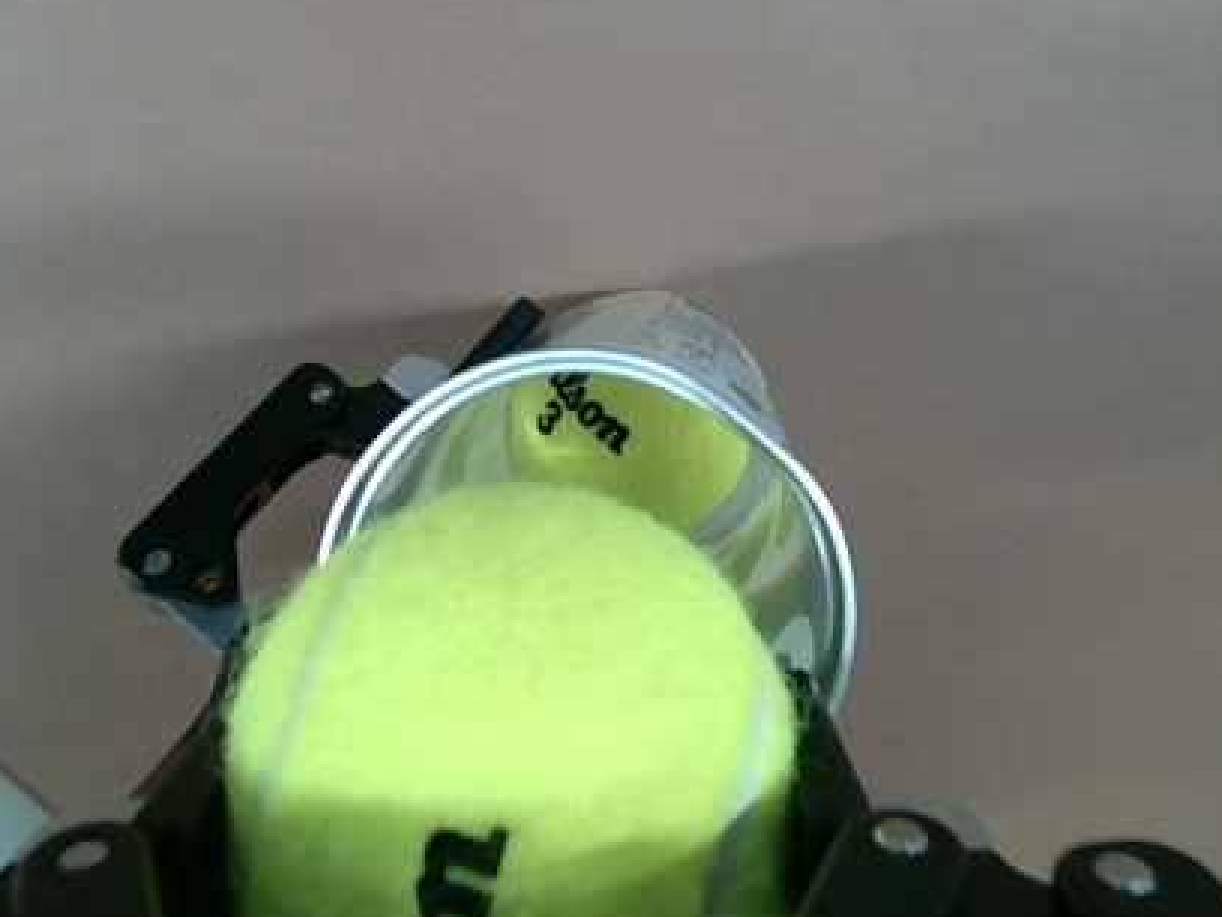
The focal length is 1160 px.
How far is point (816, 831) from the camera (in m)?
0.118
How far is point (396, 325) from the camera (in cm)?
36.2
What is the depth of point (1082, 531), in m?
0.382
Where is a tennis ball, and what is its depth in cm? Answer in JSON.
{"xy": [504, 732], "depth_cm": 11.1}
